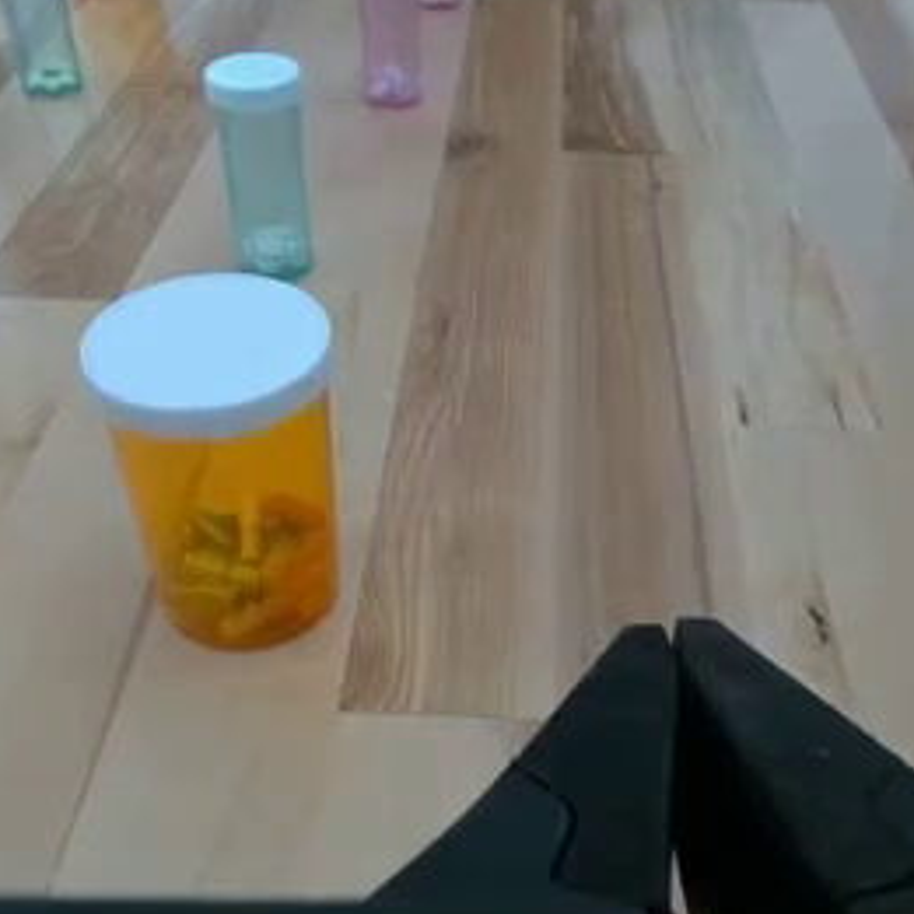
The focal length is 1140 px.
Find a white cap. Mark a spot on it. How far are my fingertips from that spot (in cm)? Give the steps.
Where the fingertips would meet: pixel (676, 668), depth ≈ 10.9 cm
White cap: pixel (211, 344), depth ≈ 20.7 cm
Ahead = object depth - fingertip depth = 20.7 - 10.9 = 9.8 cm
Right of the fingertips ≈ -7.5 cm
Down from the fingertips ≈ -4.2 cm
Straight-line distance = √(ahead² + right² + down²) = √(9.8² + (-7.5)² + (-4.2)²) = 13.0 cm
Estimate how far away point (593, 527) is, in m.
0.273
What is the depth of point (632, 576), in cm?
26.1
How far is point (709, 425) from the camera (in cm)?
30.6
